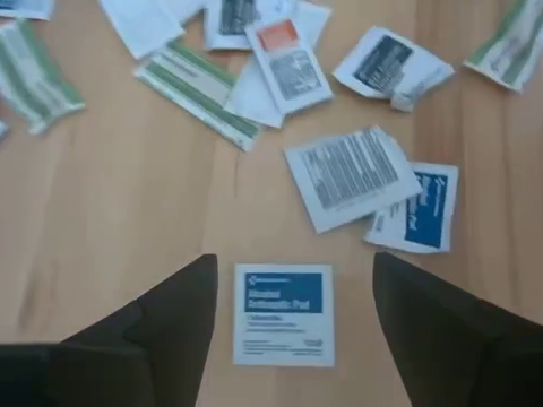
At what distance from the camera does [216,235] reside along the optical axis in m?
0.195

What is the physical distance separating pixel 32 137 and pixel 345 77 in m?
0.188

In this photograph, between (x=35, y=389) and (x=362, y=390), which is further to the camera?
(x=362, y=390)

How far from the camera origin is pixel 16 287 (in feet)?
0.629

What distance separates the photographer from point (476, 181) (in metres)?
0.198

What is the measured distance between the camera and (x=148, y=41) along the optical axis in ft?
0.736

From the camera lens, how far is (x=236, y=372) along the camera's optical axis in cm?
17.8

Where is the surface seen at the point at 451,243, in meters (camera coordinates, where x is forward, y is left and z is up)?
(0.190, -0.093, -0.021)

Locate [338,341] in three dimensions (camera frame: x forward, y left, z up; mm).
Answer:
(180, -33, -68)

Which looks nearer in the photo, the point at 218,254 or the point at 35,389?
the point at 35,389

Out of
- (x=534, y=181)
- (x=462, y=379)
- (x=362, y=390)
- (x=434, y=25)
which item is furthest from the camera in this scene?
(x=434, y=25)

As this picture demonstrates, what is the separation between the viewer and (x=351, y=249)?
0.628 feet

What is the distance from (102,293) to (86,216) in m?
0.044

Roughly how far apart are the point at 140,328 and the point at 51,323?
0.161m

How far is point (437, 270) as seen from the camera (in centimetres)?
18.7

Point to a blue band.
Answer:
(284, 294)

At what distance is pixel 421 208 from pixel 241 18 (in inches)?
6.10

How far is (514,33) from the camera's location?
0.711ft
